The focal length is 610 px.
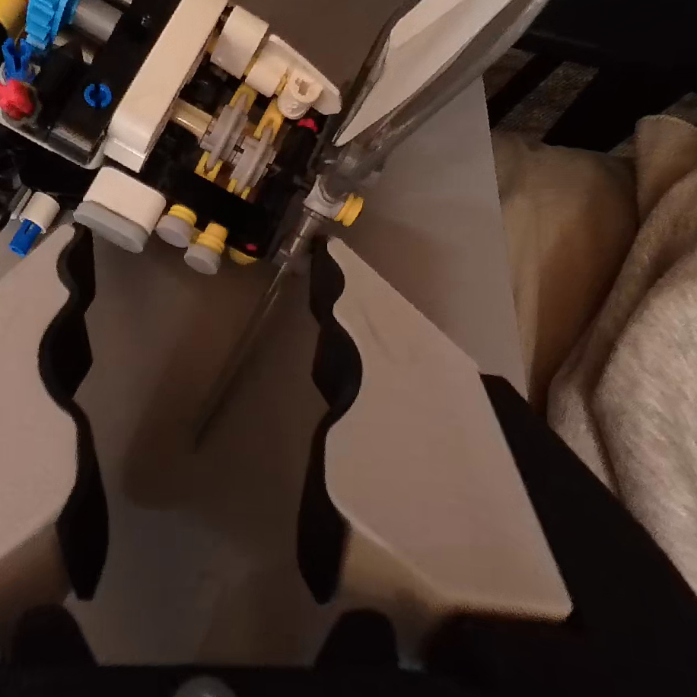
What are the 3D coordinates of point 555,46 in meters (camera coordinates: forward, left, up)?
(0.323, -0.097, 0.152)

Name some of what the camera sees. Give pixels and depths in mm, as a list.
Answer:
- long lego model (38, 11): 95 mm

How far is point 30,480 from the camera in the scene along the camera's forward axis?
0.228 feet

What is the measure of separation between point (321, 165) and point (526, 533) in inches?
3.58

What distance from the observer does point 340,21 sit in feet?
0.653

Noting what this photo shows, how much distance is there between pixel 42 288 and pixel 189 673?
0.237 ft

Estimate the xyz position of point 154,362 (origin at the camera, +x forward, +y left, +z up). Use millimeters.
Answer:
(150, 51, -3)

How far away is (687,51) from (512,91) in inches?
8.52

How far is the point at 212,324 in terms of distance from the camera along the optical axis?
0.521 ft

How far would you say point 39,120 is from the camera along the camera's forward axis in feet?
0.328

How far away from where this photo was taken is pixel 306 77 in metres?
0.128

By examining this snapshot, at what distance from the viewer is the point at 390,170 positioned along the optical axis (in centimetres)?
19.2

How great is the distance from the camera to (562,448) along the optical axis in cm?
8.9

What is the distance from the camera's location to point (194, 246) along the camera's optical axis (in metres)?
0.124
